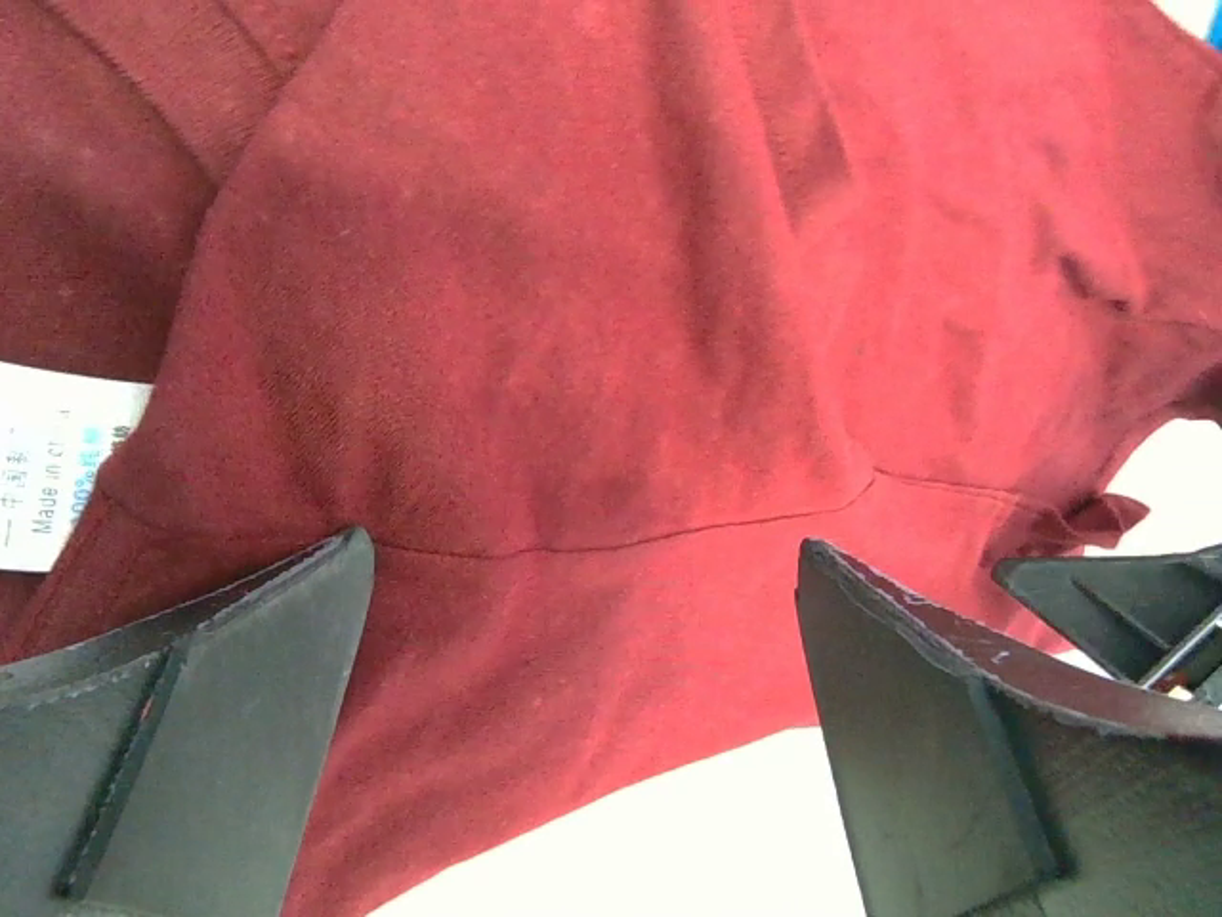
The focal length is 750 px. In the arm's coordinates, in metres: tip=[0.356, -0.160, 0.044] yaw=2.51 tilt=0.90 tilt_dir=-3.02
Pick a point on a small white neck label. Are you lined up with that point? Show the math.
Small white neck label: at (65, 421)
Where the gripper would land if lowered vertically: (505, 515)
Error right in the picture ≈ -0.076 m
Error up in the picture ≈ 0.034 m
Picture right, in the arm's axes = (cos(yaw), sin(yaw)) = (cos(2.51), sin(2.51)) = (-0.807, 0.590)
Picture up, in the arm's axes = (-sin(yaw), cos(yaw)) = (-0.590, -0.807)
Move = error right * picture right + error up * picture up = -0.076 * (-0.807, 0.590) + 0.034 * (-0.590, -0.807) = (0.041, -0.072) m
New position = tip + move = (0.356, -0.160) + (0.041, -0.072) = (0.397, -0.232) m
Length of the move = sqrt(0.041^2 + (-0.072)^2) = 0.083 m
Lined up (within 0.02 m)? 0.083 >= 0.02, so no
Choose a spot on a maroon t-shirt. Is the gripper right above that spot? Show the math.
Maroon t-shirt: at (600, 300)
Where the gripper would land if lowered vertically: (505, 515)
Error right in the picture ≈ 0.030 m
Error up in the picture ≈ 0.045 m
Picture right, in the arm's axes = (cos(yaw), sin(yaw)) = (cos(2.51), sin(2.51)) = (-0.807, 0.590)
Picture up, in the arm's axes = (-sin(yaw), cos(yaw)) = (-0.590, -0.807)
Move = error right * picture right + error up * picture up = 0.030 * (-0.807, 0.590) + 0.045 * (-0.590, -0.807) = (-0.051, -0.019) m
New position = tip + move = (0.356, -0.160) + (-0.051, -0.019) = (0.305, -0.179) m
Length of the move = sqrt((-0.051)^2 + (-0.019)^2) = 0.054 m
Lined up (within 0.02 m)? 0.054 >= 0.02, so no
